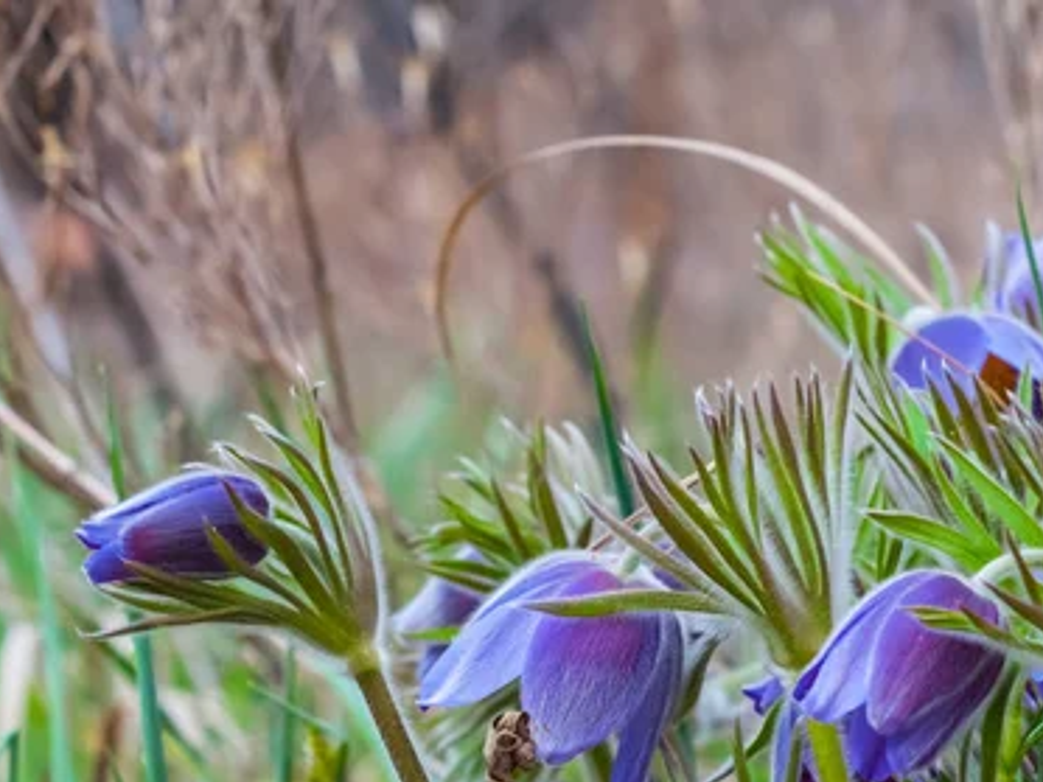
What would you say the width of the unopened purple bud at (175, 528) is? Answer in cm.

1.6 centimetres

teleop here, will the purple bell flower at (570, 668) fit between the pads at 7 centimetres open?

yes

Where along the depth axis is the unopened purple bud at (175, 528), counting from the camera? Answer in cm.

46.9 centimetres

